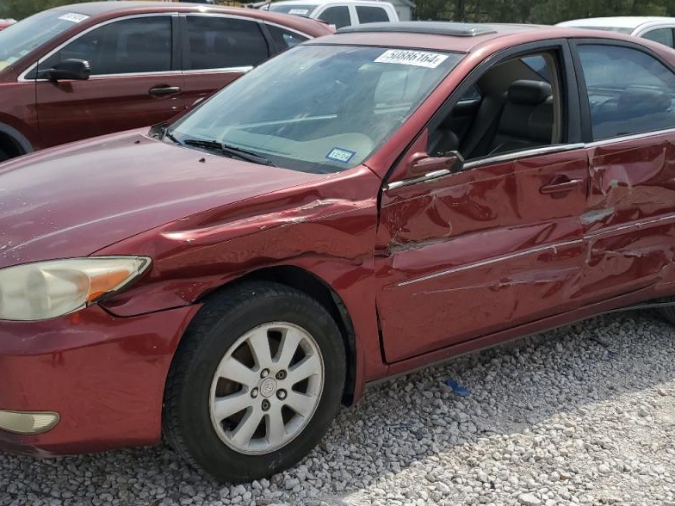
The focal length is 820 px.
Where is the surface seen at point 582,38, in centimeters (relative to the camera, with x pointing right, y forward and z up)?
(122, 404, 107)

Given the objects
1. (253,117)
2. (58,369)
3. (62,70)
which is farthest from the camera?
(62,70)

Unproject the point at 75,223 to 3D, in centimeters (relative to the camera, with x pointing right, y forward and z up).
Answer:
(-91, 284, 10)

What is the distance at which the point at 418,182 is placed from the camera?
3252mm

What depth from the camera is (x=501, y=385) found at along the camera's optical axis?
3998 mm

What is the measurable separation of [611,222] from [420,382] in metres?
1.22

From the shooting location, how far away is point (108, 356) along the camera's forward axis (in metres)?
2.63

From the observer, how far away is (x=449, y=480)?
10.4 feet

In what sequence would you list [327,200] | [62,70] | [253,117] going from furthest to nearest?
1. [62,70]
2. [253,117]
3. [327,200]

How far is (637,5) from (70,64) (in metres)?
30.5

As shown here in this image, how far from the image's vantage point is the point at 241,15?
279 inches

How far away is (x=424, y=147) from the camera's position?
3.31 metres

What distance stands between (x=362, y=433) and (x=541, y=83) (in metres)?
1.82

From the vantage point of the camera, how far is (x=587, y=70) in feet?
13.1

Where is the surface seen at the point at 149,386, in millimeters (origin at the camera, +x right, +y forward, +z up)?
(-626, 2722, -445)

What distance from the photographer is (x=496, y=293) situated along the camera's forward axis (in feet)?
11.7

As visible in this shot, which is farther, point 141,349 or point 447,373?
point 447,373

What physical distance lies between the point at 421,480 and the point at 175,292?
1.23 meters

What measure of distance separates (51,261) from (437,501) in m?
1.63

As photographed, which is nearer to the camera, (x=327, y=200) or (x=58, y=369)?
(x=58, y=369)

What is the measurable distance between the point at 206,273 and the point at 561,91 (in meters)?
2.08

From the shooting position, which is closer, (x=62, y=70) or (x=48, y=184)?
(x=48, y=184)

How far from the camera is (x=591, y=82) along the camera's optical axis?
3.98 m
